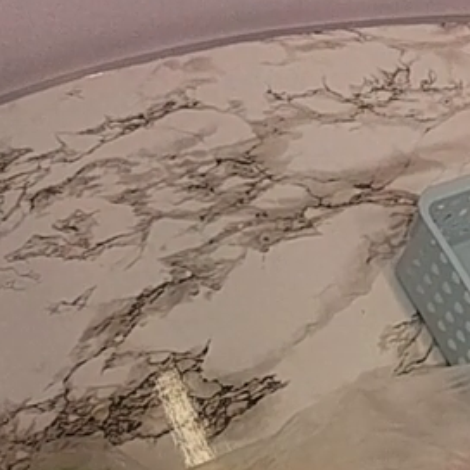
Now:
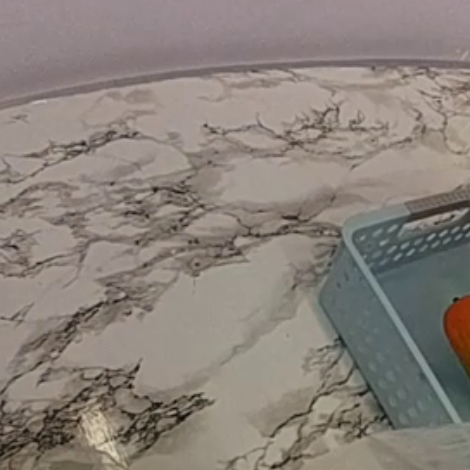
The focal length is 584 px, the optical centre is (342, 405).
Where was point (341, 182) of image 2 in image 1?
[415, 146]
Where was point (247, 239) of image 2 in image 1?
[318, 210]
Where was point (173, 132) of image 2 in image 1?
[235, 100]
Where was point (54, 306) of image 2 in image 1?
[117, 288]
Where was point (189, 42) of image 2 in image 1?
[246, 5]
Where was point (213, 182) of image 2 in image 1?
[280, 151]
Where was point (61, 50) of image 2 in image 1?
[112, 22]
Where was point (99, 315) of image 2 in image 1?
[164, 296]
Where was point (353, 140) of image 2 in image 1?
[425, 102]
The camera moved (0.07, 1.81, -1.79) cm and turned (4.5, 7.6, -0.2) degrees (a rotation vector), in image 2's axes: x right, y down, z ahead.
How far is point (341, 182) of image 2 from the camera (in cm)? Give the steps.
Same point in image 1: (415, 146)
Lens distortion: too large to triangulate
Depth by eye ≈ 50.7 cm
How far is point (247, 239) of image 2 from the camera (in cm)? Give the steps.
Same point in image 1: (318, 210)
Lens distortion: too large to triangulate
Depth by eye ≈ 44.8 cm
